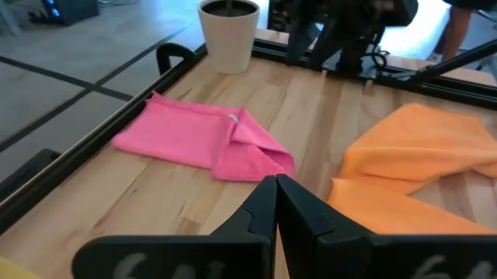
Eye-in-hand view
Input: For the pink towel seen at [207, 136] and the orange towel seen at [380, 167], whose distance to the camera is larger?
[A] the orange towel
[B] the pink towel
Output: [B]
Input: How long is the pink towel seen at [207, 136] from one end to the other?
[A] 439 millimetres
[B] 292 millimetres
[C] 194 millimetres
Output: [B]
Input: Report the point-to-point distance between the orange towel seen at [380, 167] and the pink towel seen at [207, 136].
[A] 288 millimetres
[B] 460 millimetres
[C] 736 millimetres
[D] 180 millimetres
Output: [A]
